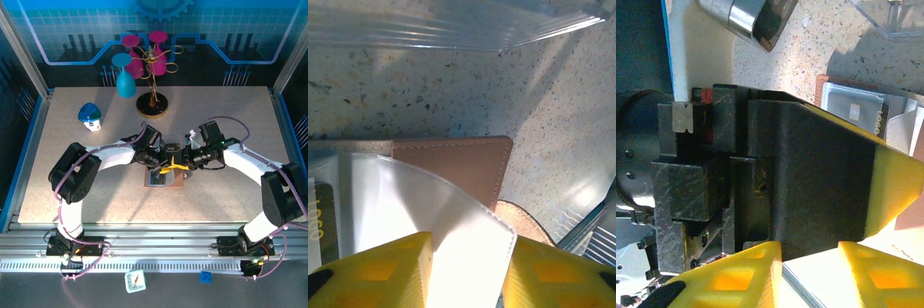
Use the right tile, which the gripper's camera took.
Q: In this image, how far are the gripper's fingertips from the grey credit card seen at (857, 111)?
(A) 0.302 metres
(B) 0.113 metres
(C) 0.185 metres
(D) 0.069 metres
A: B
